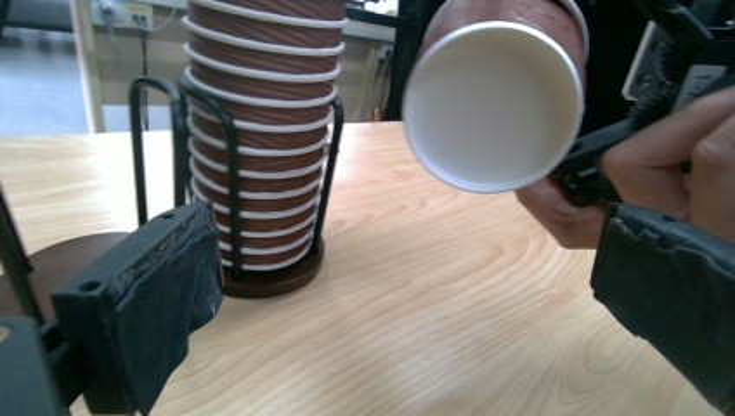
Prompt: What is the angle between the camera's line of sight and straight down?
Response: 61 deg

